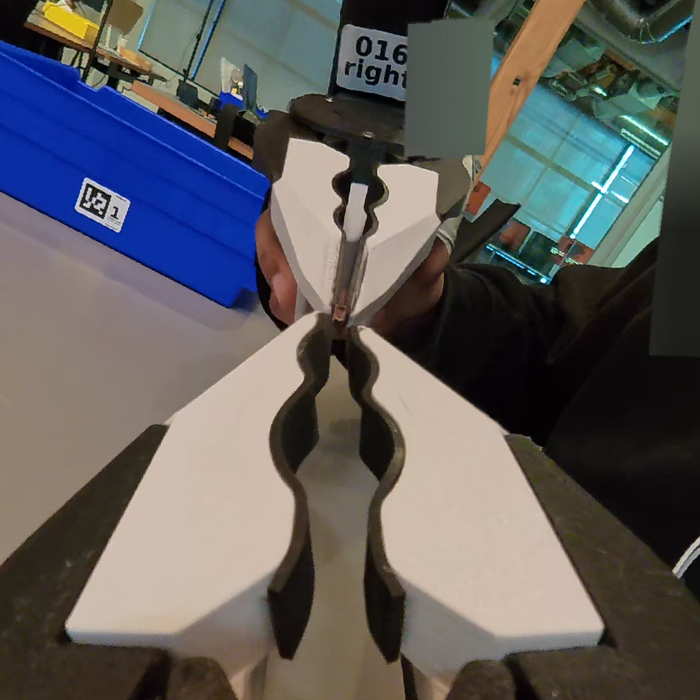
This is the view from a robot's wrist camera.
Input: Camera distance of the blue bin at <89, 155>?
Output: About 18.0 inches
Input: quick check: the spot at pixel <454, 251> or the spot at pixel <327, 155> closer to cam?
Output: The spot at pixel <327, 155>
Input: Camera distance of the spot at pixel <160, 373>?
Output: About 13.3 inches
